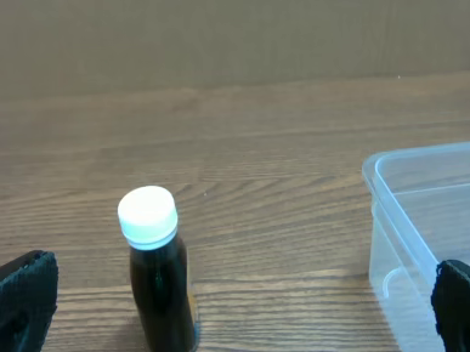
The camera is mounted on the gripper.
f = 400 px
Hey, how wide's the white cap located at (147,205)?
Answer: 2.8 centimetres.
